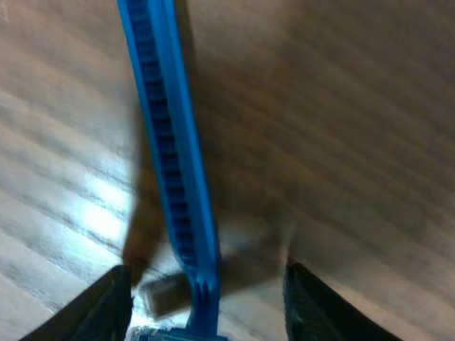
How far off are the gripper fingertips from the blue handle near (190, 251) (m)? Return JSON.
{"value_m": 0.010}
